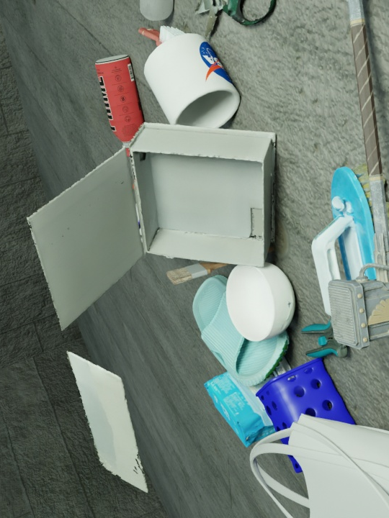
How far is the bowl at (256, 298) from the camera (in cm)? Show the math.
Edges: (260, 267), (260, 341)
Physical span across the view ≈ 9.8 cm
Span in the image = 341 - 267 = 74 px
Focal length ≈ 660 px
Depth = focal length * physical span / span in the image = 660 * 9.8 / 74 = 87.4 cm
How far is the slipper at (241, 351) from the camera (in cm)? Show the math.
Edges: (194, 296), (275, 370)
Physical span across the view ≈ 16.4 cm
Span in the image = sqrt((275 - 194)^2 + (370 - 296)^2) = 110 px
Depth = focal length * physical span / span in the image = 660 * 16.4 / 110 = 98.4 cm
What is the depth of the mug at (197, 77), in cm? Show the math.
Edges: (162, 26), (219, 128)
Physical span across the view ≈ 14.8 cm
Span in the image = sqrt((219 - 162)^2 + (128 - 26)^2) = 117 px
Depth = focal length * physical span / span in the image = 660 * 14.8 / 117 = 83.5 cm
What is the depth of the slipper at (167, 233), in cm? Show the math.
Edges: (140, 233), (199, 233)
Physical span across the view ≈ 10.6 cm
Span in the image = 199 - 140 = 59 px
Depth = focal length * physical span / span in the image = 660 * 10.6 / 59 = 118.6 cm
